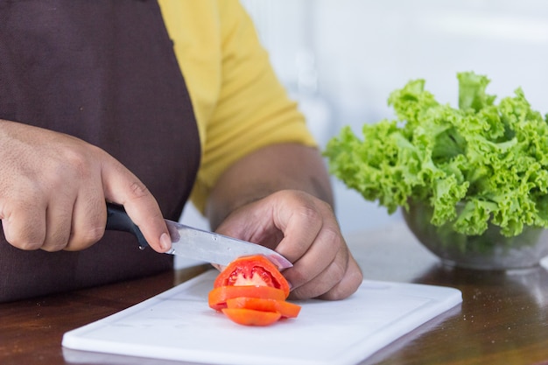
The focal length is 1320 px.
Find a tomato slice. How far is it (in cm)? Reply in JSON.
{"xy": [242, 291], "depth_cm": 112.0}
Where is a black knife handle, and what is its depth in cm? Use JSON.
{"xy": [123, 223], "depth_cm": 115.7}
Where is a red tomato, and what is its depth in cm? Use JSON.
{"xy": [252, 292], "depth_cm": 111.6}
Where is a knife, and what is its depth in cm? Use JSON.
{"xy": [195, 242], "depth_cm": 119.2}
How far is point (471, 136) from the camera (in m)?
1.273
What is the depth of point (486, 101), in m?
1.355
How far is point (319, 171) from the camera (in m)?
1.529
